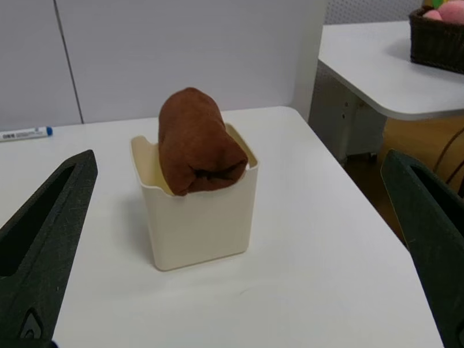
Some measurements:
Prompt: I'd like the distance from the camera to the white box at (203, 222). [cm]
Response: 37.9 cm.

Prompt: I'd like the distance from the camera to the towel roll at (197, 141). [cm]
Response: 33.0 cm.

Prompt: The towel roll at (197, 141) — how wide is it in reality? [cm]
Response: 7.0 cm.

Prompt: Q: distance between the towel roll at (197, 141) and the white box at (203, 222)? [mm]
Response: 92 mm.

